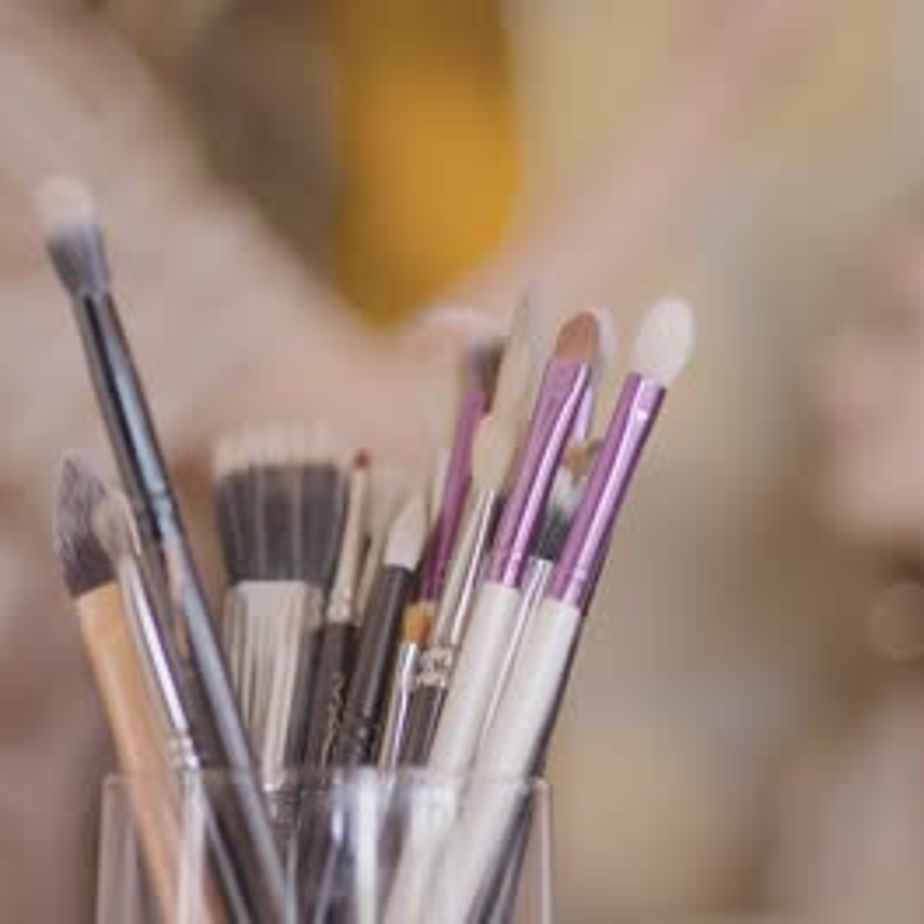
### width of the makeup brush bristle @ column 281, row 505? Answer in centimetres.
2.2 cm

